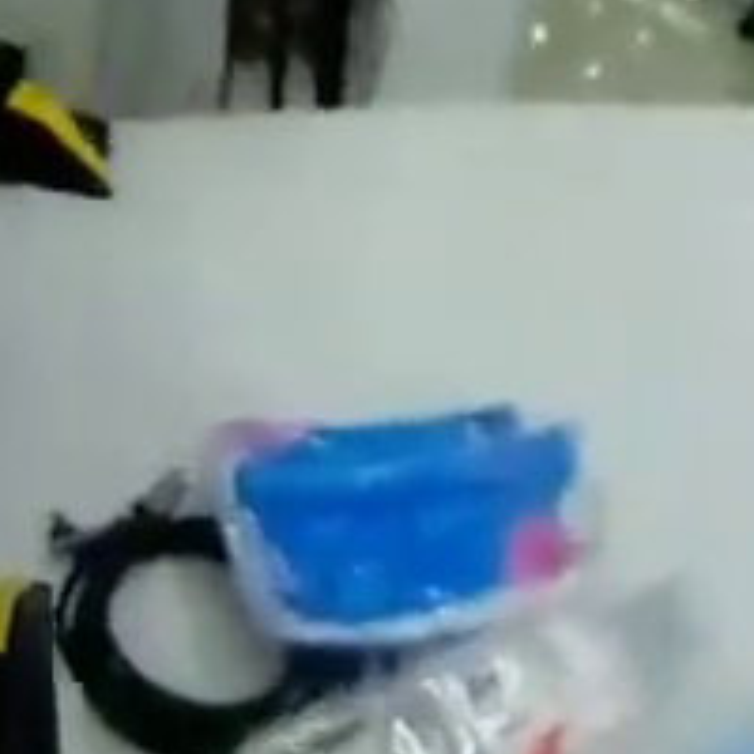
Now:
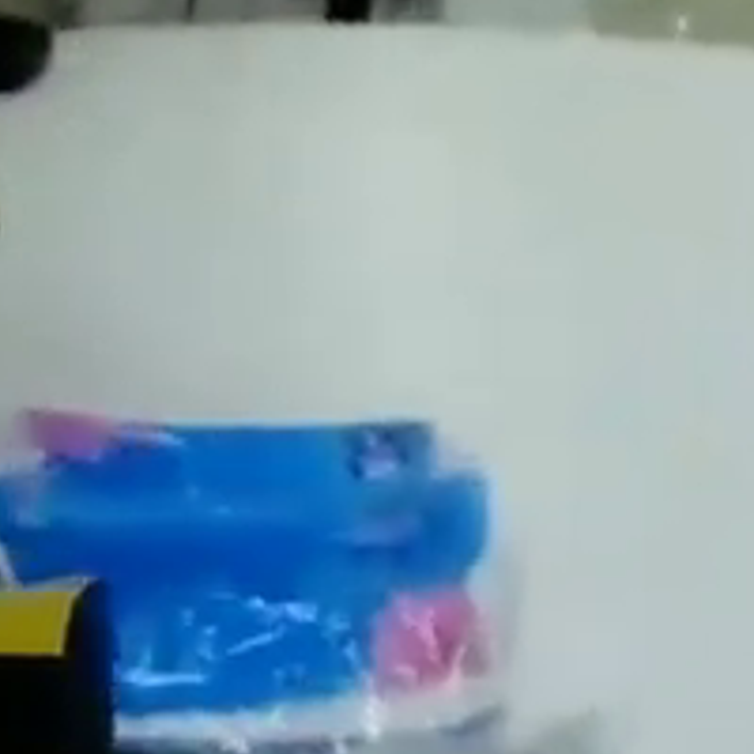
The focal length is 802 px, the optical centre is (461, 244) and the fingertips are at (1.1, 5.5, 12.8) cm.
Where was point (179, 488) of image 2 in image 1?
[348, 462]
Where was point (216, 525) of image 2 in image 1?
[384, 482]
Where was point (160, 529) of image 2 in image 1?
[342, 489]
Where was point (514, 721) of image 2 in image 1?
[619, 590]
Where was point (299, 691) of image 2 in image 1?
[458, 592]
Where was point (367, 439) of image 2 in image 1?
[467, 421]
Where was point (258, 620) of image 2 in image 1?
[422, 546]
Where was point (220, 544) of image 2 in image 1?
[387, 495]
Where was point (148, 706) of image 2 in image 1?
[358, 616]
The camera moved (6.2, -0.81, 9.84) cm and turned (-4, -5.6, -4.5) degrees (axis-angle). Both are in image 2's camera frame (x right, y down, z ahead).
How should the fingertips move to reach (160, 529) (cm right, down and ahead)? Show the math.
Same point in image 1: (342, 489)
Lens distortion: too large to triangulate
Depth by eye ≈ 17.9 cm
Right of the camera ≈ -7.4 cm
Down from the camera ≈ 7.0 cm
Offset = (right, down, depth) - fingertips = (-7.4, 7.0, 17.9) - (1.1, 5.5, 12.8) = (-8.5, 1.5, 5.1) cm
Is that point where the fingertips would close? no
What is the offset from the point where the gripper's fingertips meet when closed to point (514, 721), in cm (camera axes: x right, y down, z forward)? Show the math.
Same point in image 1: (619, 590)
Lens distortion: too large to triangulate
Depth by eye ≈ 19.7 cm
Right of the camera ≈ 1.5 cm
Down from the camera ≈ 13.5 cm
Offset = (right, down, depth) - fingertips = (1.5, 13.5, 19.7) - (1.1, 5.5, 12.8) = (0.4, 8.0, 6.9) cm
Is that point where the fingertips would close? no
